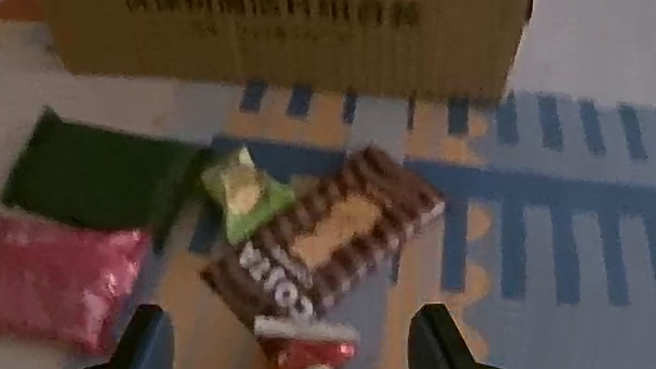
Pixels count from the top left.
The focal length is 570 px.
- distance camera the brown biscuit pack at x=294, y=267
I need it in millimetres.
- 206 millimetres
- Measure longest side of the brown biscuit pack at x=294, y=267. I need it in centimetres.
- 9.0 centimetres
